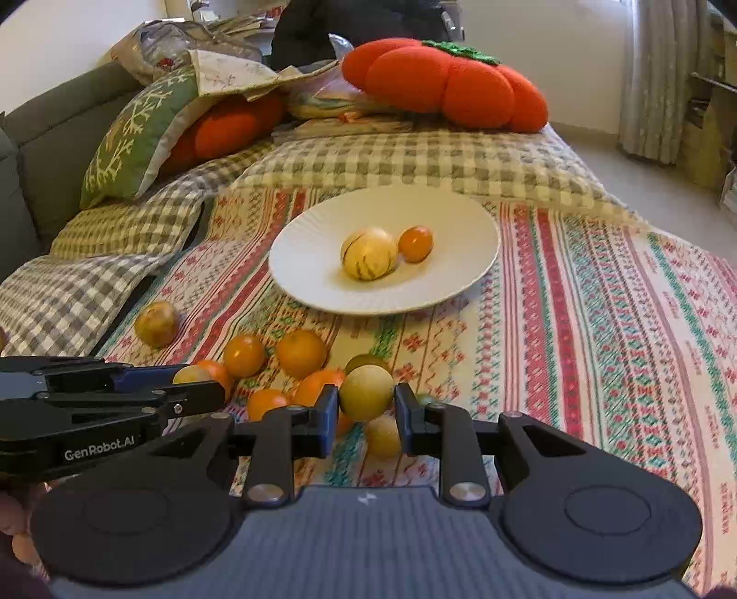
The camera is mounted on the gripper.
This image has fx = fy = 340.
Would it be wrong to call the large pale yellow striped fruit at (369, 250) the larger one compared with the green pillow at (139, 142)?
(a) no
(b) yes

(b)

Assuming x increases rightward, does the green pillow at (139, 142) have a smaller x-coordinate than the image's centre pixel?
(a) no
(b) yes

(b)

